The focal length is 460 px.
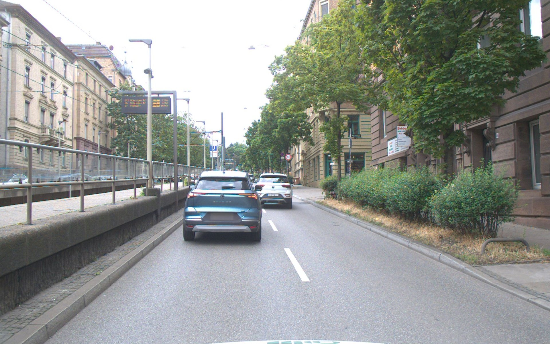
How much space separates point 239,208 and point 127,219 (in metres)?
2.20

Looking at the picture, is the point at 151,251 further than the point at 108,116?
No

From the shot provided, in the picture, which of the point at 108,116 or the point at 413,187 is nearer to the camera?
the point at 413,187

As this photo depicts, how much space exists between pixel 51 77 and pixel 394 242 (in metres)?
50.8

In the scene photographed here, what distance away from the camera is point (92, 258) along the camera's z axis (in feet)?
22.9

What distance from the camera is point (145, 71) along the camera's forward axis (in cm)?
1245

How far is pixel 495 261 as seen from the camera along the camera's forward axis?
7.74 meters

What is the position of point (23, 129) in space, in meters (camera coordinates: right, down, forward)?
(-24.73, -3.63, 44.58)

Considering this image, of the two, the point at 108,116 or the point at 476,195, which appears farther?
the point at 108,116

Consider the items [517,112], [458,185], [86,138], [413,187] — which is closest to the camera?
[458,185]

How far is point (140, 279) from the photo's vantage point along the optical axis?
6732 millimetres

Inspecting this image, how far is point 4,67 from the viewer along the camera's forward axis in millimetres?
43731

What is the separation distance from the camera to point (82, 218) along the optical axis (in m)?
6.44

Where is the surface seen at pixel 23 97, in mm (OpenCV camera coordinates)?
(-24834, -6686, 44934)

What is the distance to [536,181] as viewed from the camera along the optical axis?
1242 cm

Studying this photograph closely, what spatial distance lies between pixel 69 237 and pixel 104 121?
7047 cm

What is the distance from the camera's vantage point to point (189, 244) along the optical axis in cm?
999

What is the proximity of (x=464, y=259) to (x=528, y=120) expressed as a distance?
253 inches

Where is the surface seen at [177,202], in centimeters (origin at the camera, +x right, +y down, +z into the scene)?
(-352, 111, 1601)

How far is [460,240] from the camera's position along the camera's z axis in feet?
30.0

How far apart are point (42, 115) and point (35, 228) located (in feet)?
165

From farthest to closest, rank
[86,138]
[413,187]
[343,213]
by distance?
[86,138], [343,213], [413,187]

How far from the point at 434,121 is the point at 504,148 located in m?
4.08
